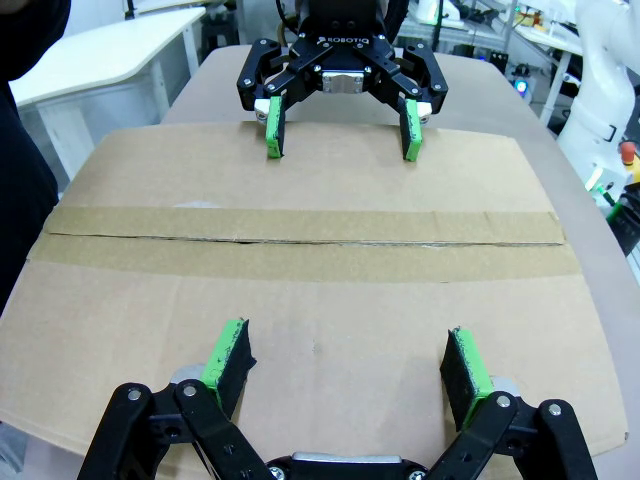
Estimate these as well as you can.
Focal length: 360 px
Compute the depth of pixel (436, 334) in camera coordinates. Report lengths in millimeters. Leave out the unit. 140
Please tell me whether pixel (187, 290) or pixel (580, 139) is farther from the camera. pixel (580, 139)
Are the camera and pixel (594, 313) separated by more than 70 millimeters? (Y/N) Y
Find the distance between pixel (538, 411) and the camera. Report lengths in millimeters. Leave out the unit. 83
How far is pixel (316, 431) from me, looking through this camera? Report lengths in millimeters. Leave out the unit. 116
